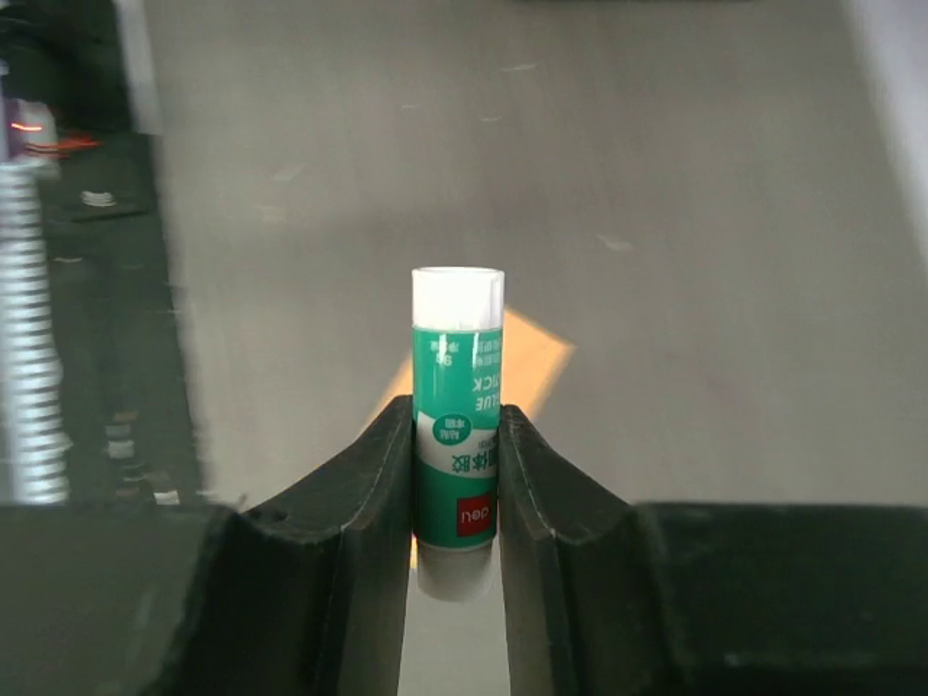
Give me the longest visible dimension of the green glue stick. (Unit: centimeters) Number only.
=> 7.2
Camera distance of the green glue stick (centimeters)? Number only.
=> 11.5
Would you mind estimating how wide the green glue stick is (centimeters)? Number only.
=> 1.8
